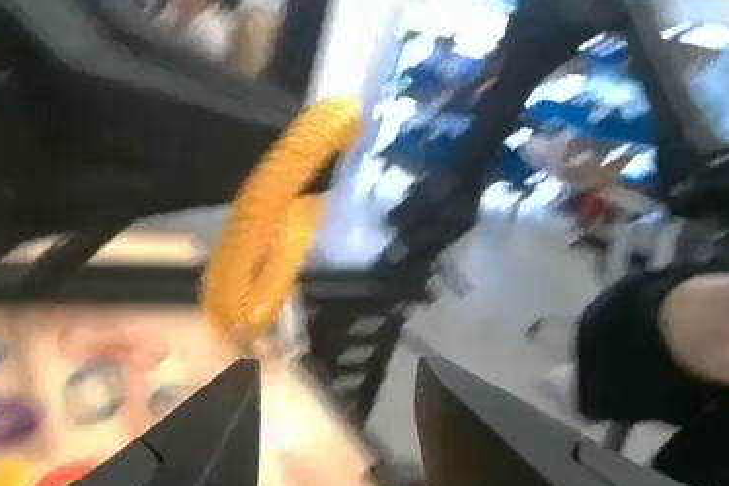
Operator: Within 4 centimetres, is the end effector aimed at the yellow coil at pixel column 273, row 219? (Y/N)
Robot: Y.
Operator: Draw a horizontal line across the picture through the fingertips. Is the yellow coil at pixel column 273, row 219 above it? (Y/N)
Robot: Y.
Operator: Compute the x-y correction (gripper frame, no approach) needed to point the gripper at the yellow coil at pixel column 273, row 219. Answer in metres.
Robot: 0.013 metres left, then 0.022 metres up.
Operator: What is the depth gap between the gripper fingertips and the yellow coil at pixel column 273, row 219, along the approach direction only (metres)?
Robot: 0.030 metres.
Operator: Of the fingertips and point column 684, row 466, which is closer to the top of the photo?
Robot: The fingertips.
